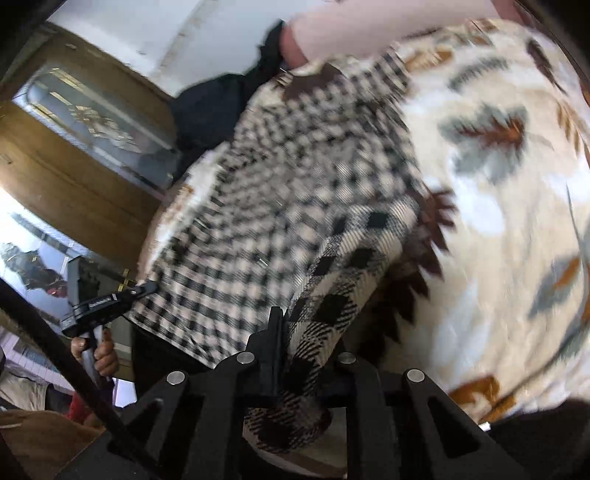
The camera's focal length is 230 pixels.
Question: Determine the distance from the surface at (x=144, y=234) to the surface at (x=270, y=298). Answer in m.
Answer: 1.150 metres

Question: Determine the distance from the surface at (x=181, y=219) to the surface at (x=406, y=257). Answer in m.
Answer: 0.539 metres

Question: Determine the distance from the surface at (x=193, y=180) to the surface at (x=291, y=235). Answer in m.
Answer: 0.562 metres

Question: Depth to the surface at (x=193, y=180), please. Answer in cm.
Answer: 65.5 centimetres

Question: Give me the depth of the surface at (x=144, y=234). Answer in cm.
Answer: 105.8 centimetres

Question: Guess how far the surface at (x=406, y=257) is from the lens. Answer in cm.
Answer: 16.7 centimetres

